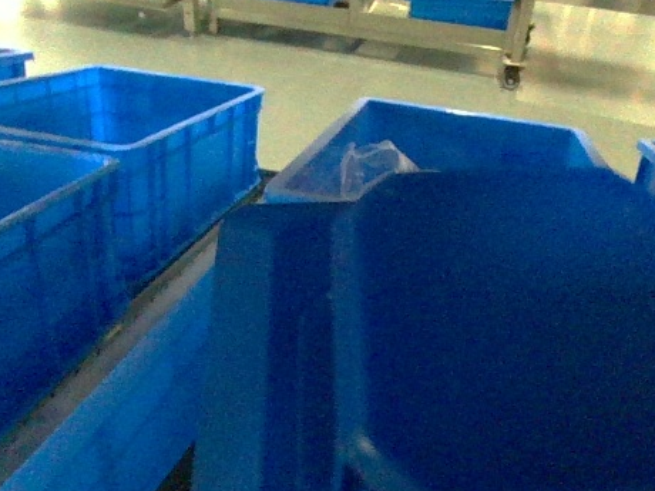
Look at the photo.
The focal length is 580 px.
Input: Which is closer to where the photo was taken from, the surface at <360, 135> or the surface at <67, 310>?
Output: the surface at <67, 310>
Input: Is it the case that the surface at <383, 127> is closer to the camera than the surface at <91, 296>? Answer yes or no.
Output: no
Input: Give the depth of the surface at <79, 379> relative to the camera.
Output: 0.519 m
Input: How far away from the viewer does the surface at <268, 466> sit?
Output: 0.083 m
Input: From this vantage point, how far off is the surface at <338, 265>?
Output: 0.073 m
